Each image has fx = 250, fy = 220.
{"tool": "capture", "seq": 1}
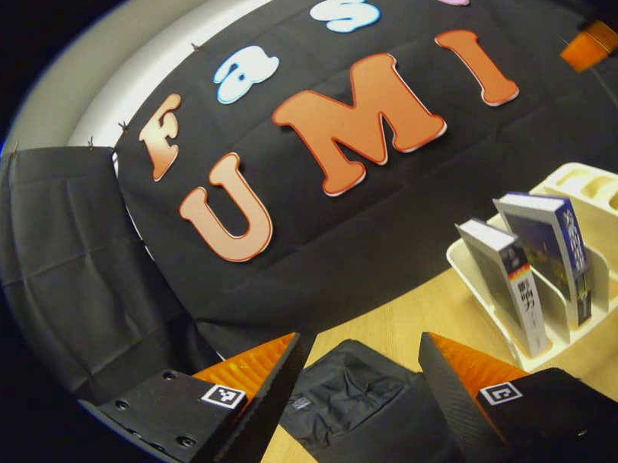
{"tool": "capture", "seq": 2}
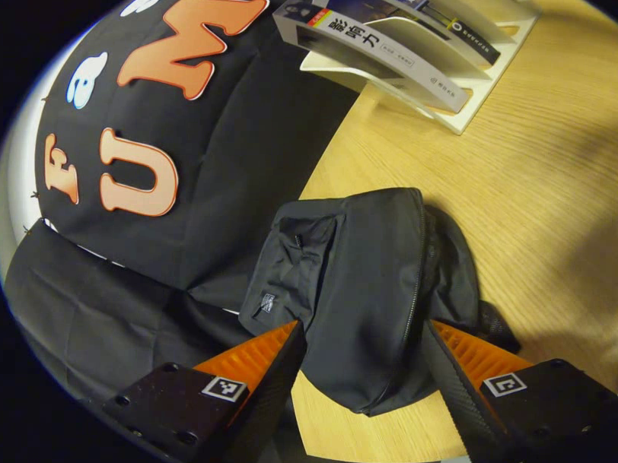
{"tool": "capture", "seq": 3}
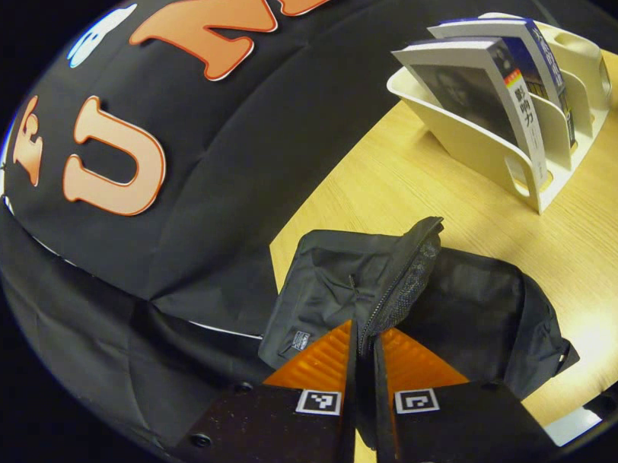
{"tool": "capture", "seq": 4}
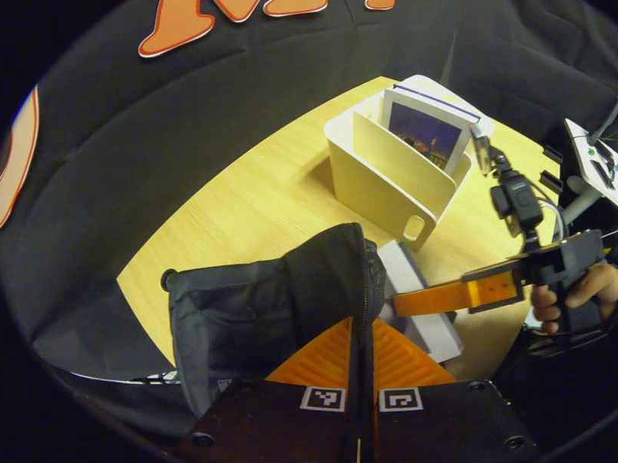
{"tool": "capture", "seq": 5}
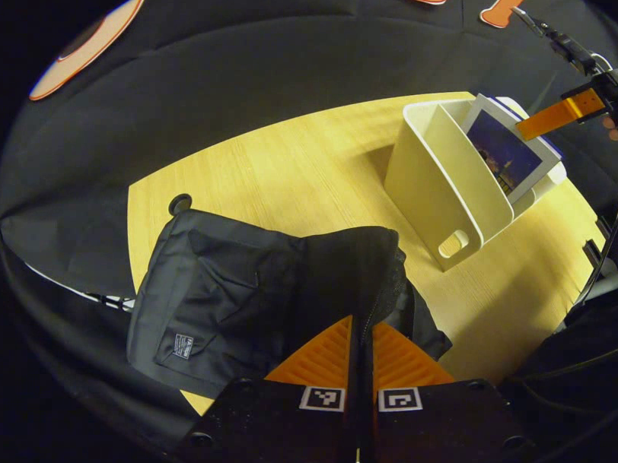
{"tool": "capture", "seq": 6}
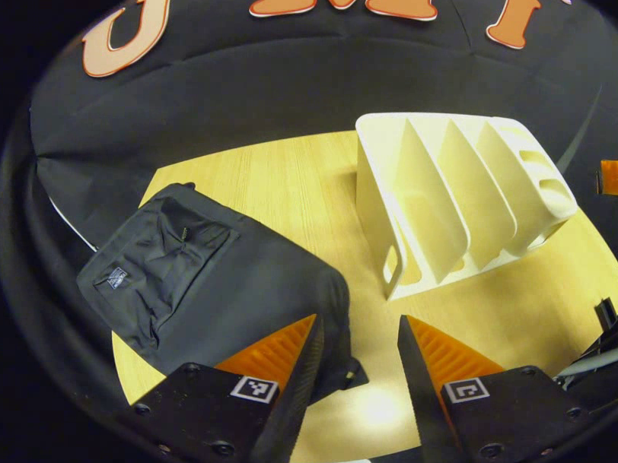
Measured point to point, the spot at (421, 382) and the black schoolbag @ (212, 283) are 31.0 cm apart.
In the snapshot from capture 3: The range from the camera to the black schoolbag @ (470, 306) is 22.0 cm.
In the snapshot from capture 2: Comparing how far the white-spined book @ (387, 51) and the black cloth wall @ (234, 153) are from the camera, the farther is the black cloth wall.
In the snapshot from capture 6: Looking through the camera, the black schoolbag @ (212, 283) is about 32.5 cm away.
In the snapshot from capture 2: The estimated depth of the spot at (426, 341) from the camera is 12.0 cm.
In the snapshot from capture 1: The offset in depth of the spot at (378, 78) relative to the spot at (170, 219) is -31.2 cm.
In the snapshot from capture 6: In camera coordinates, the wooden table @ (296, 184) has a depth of 49.9 cm.
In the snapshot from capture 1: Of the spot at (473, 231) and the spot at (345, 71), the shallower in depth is the spot at (473, 231).
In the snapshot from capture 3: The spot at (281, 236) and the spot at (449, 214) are 50.2 cm apart.
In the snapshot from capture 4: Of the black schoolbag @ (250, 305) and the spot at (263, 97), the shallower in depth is the black schoolbag @ (250, 305).
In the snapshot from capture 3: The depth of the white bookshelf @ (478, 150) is 22.7 cm.
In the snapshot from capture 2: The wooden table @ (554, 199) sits 10.2 cm from the camera.
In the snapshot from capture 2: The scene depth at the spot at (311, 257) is 34.9 cm.
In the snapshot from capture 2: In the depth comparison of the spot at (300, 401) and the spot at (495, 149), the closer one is the spot at (495, 149).
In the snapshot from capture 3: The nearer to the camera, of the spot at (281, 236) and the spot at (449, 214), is the spot at (449, 214).
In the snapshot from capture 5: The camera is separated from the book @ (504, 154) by 25.8 cm.
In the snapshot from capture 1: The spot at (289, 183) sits 64.1 cm from the camera.
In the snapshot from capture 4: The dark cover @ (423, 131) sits 33.8 cm from the camera.
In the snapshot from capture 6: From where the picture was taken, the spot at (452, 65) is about 35.4 cm away.
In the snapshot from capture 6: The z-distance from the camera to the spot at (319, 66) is 39.9 cm.
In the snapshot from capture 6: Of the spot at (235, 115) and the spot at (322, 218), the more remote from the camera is the spot at (235, 115).
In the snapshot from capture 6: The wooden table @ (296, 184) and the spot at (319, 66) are 29.7 cm apart.
